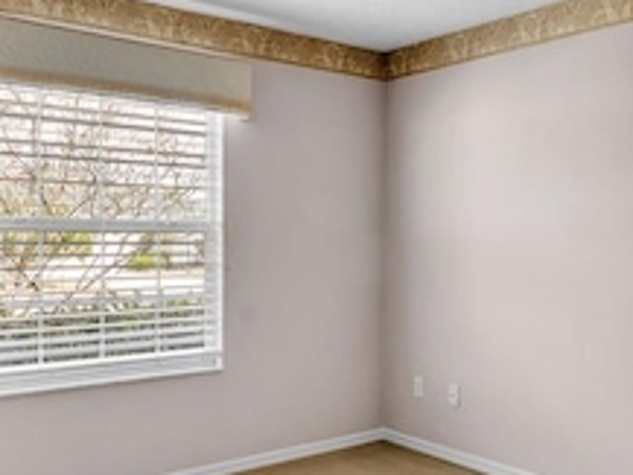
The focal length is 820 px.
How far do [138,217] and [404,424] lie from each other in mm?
2013

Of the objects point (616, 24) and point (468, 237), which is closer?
point (616, 24)

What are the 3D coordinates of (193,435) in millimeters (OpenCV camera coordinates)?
(-605, 1032, 4422)

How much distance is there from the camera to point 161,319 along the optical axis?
4.37m

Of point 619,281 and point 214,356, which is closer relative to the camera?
point 619,281

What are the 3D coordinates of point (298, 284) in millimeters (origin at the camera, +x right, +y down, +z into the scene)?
(-71, 268, 4798)

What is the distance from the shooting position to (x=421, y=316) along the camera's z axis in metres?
4.85

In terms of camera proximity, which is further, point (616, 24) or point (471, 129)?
point (471, 129)

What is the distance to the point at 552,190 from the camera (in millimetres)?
3999

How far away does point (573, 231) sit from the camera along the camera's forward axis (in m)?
3.89

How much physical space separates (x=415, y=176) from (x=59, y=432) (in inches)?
92.2

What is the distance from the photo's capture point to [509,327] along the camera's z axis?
14.0ft

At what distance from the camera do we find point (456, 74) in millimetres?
4589

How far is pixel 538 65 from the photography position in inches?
160

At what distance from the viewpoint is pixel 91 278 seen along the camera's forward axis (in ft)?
13.6

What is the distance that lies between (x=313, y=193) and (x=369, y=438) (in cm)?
155

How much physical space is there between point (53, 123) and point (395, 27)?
1.80 metres

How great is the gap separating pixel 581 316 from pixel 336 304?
160 centimetres

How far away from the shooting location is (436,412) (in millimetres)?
4745

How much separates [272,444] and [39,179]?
189 cm

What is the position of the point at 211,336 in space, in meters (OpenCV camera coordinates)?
(-0.53, 0.53, 4.54)
